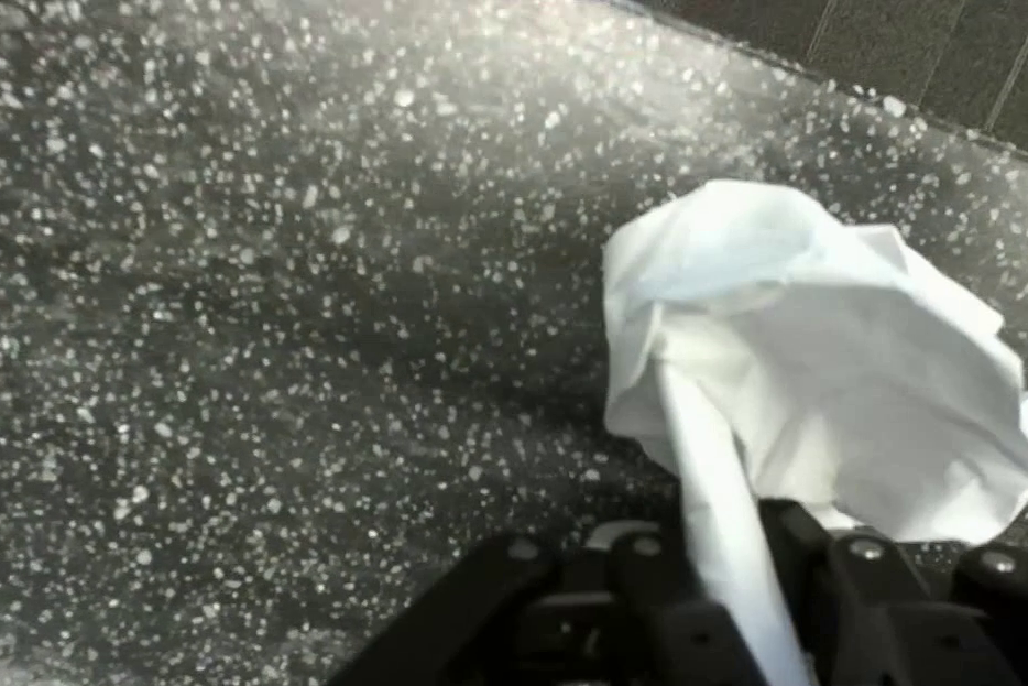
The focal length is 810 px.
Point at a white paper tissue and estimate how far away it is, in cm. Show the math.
Pixel: (816, 381)
Edge pixels: (683, 197), (912, 540)
Span in pixels = √((912 − 683)² + (540 − 197)²) = 412 px
Physical span ≈ 8.1 cm
Distance = focal length × physical span ÷ span in pixels = 810 × 8.1 ÷ 412 = 15.9 cm
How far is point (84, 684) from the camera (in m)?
0.214
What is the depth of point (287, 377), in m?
0.187
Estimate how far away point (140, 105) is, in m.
0.172
